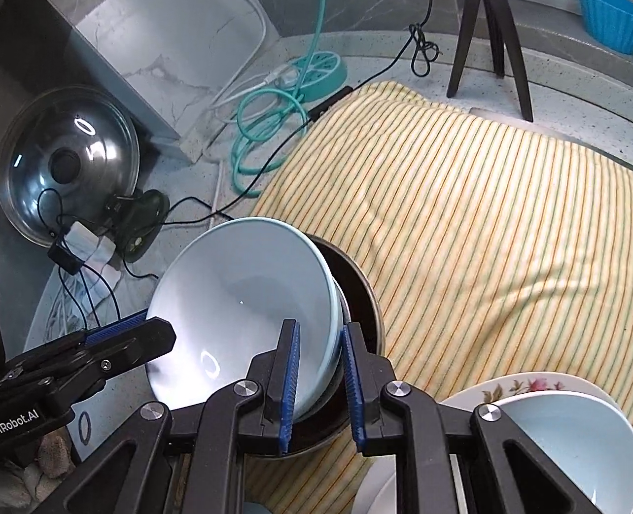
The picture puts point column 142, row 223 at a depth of 435 millimeters.
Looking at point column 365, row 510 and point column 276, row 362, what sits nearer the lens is point column 276, row 362.
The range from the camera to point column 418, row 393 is 74 millimeters.
